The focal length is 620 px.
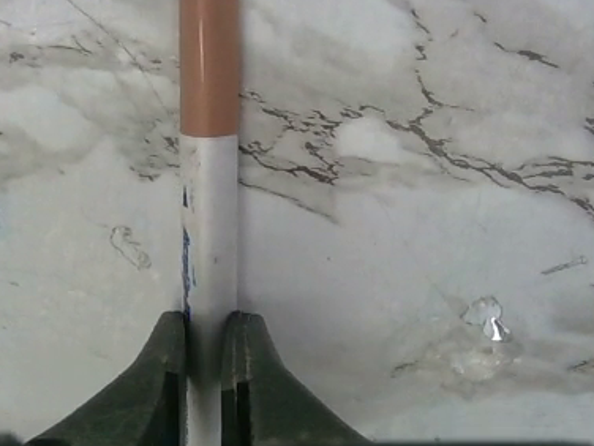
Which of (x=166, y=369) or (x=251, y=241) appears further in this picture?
(x=251, y=241)

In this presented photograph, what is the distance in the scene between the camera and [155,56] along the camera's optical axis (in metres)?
0.135

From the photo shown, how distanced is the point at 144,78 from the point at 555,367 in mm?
117

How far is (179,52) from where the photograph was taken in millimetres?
132

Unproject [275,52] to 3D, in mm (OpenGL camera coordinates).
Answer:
(-5, 36, -135)

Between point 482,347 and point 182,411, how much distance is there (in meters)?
0.090

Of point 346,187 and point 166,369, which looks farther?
point 346,187

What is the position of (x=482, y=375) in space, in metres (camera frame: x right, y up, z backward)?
(0.045, -0.037, -0.153)

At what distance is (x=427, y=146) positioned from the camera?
139 millimetres

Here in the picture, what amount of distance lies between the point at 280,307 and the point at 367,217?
0.098ft

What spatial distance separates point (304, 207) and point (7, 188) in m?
0.071

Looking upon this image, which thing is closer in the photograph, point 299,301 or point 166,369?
point 166,369

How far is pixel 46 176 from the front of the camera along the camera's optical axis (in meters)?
0.142

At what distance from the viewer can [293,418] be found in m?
0.083

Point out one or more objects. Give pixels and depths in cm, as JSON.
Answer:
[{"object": "pen", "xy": [209, 214], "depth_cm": 13.6}]

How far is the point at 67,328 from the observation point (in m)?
0.152

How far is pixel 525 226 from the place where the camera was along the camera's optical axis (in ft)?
0.471

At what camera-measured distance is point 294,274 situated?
0.147 metres
